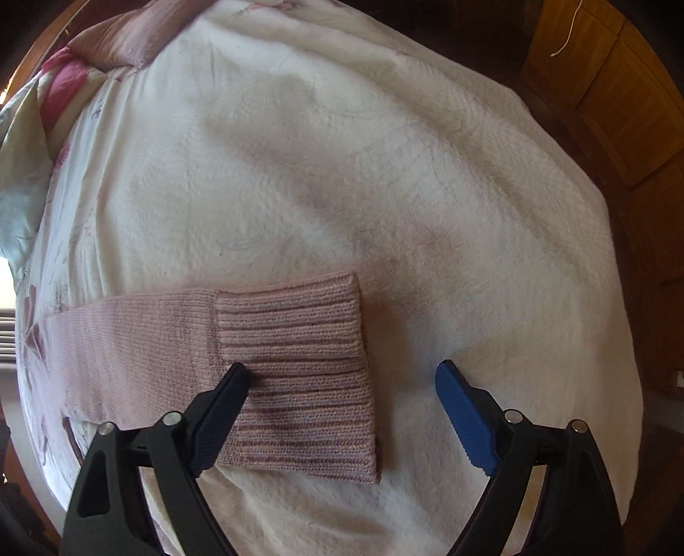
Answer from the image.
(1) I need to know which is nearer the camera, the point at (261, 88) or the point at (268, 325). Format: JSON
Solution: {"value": "point at (268, 325)"}
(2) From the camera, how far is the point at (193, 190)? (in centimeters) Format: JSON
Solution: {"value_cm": 13.4}
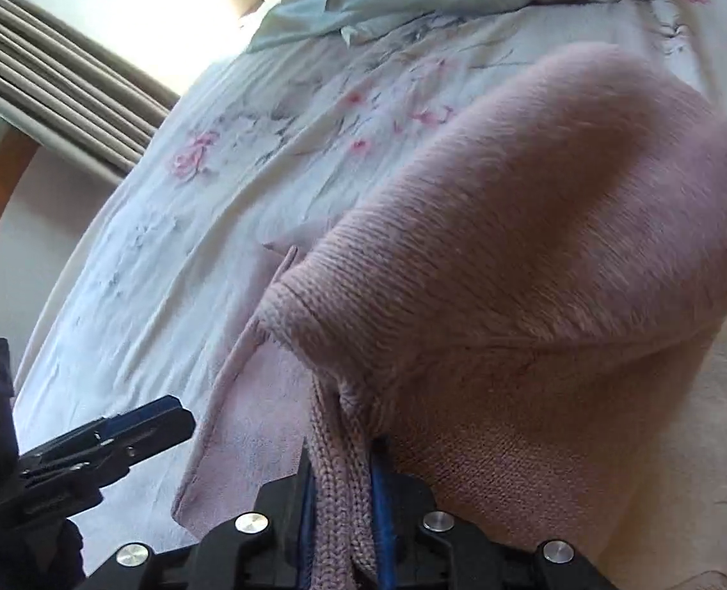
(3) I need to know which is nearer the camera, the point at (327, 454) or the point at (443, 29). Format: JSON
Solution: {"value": "point at (327, 454)"}
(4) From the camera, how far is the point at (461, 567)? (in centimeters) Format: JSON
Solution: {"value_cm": 5.8}
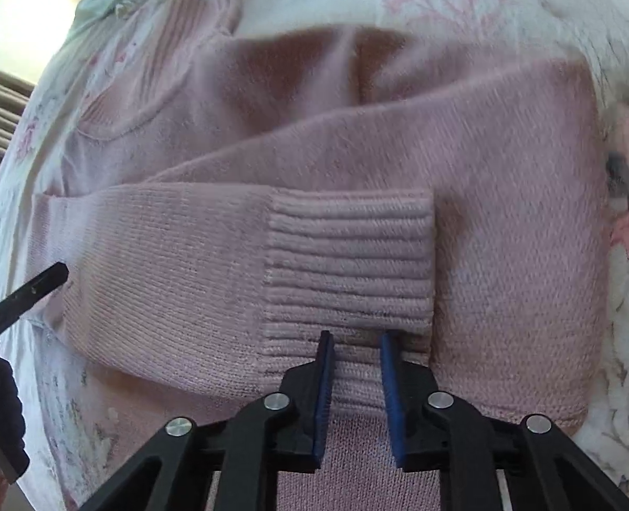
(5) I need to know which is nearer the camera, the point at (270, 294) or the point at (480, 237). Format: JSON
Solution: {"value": "point at (480, 237)"}
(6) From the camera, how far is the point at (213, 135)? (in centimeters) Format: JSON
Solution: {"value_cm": 16.4}
